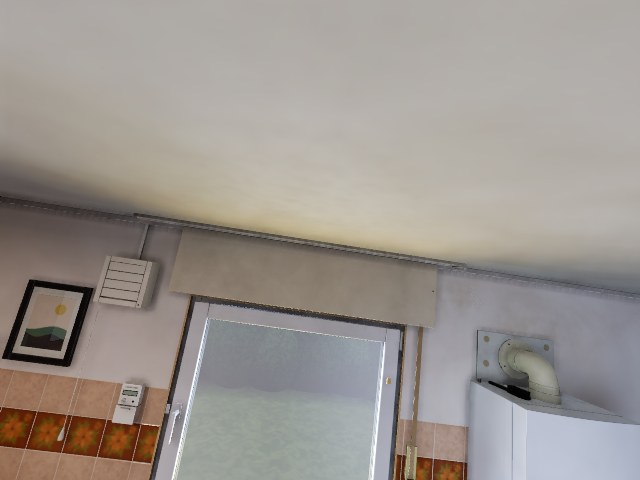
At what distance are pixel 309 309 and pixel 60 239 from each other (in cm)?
130.8

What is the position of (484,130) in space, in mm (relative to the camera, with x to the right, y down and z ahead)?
(223, -148, 361)

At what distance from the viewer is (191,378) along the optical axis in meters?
1.270

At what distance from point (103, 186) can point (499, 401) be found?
1.767 metres

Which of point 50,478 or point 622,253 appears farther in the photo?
point 50,478

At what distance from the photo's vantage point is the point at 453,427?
1316 millimetres

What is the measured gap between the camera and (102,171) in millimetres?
751

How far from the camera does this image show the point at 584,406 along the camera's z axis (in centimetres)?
117.6

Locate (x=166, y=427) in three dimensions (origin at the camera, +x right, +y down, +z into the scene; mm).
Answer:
(-720, 879, 1248)

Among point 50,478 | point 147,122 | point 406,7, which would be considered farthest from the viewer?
point 50,478

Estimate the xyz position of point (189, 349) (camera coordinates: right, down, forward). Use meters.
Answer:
(-0.634, 0.532, 1.293)

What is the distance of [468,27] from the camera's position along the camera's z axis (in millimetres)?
234

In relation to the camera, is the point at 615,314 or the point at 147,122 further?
the point at 615,314

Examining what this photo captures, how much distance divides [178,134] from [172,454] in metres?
1.431

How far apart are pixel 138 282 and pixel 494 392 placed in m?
1.715

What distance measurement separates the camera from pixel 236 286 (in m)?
1.335

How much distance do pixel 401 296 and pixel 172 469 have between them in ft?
4.357

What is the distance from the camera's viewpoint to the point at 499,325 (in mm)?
1426

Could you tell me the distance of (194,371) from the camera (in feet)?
4.190

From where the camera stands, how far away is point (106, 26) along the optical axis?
11.23 inches

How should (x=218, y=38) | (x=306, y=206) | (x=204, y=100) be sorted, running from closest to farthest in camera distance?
(x=218, y=38) < (x=204, y=100) < (x=306, y=206)

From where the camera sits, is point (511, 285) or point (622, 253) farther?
point (511, 285)

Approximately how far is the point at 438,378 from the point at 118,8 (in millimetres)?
1645
